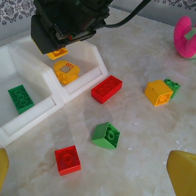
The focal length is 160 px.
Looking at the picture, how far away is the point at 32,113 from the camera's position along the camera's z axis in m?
0.26

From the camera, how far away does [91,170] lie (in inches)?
9.45

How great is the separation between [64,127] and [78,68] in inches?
5.29

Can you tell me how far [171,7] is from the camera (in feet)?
2.03

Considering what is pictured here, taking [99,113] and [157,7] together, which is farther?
[157,7]

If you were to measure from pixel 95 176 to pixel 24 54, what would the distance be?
253 mm

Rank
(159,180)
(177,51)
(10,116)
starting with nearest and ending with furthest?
(159,180) < (10,116) < (177,51)

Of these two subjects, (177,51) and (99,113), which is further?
(177,51)

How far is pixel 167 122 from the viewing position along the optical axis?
304 millimetres

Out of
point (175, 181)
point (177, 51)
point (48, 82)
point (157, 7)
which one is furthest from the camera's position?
point (157, 7)

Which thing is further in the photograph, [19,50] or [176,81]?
[176,81]

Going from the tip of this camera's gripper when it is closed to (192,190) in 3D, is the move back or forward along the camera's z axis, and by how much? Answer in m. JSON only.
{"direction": "back", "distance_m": 0.017}

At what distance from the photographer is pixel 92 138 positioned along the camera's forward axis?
261mm

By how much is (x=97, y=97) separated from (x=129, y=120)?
0.08m

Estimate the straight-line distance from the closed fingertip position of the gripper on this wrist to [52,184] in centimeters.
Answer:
16.9

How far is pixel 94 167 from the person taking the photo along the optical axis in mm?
243

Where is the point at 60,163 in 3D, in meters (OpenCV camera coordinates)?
(-0.054, 0.093, 0.223)

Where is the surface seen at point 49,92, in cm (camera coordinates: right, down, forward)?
(-8.8, -1.1, 28.5)

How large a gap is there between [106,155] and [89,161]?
0.03 m

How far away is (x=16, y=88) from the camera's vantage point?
31.3 centimetres

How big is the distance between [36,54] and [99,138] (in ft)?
0.86

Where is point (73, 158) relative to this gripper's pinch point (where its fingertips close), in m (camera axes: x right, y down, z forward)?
(-0.030, 0.053, 0.136)

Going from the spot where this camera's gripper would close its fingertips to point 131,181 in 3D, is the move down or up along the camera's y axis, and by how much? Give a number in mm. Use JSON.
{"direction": "down", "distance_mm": 85}

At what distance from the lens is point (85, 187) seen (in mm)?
224

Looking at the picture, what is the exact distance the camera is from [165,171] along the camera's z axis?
9.63 inches

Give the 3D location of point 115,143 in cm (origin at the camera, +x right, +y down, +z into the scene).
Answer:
(2.8, 7.3, 26.0)

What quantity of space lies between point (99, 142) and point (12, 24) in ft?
1.61
